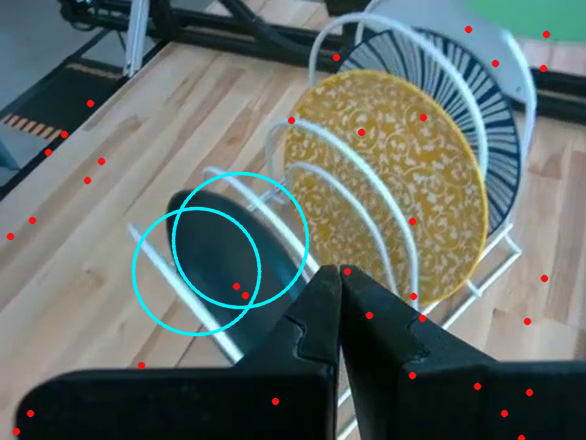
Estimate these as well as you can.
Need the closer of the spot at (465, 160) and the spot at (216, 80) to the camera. The spot at (465, 160)
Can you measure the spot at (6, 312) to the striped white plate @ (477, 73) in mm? Roughly 526 millimetres
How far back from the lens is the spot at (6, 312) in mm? Roughly 454 millimetres
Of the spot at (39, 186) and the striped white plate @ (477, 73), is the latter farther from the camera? No
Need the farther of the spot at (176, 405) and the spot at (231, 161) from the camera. The spot at (231, 161)
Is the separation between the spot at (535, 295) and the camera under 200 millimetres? No
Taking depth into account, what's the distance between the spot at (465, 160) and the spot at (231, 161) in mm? Roughly 340 millimetres
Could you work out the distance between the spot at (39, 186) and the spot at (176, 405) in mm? Roughly 630 millimetres
